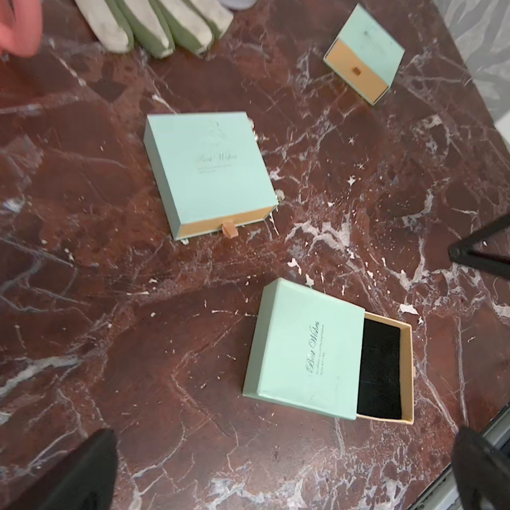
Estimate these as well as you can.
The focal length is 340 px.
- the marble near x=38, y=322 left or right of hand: left
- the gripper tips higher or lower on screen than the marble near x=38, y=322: lower
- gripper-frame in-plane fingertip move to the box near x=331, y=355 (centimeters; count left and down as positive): -4.1, 11.3
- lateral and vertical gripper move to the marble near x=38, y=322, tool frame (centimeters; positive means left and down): 17.0, 5.5
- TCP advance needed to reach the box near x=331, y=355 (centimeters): 15.9
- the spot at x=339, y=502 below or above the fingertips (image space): below
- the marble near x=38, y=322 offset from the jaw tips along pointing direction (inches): 4.9
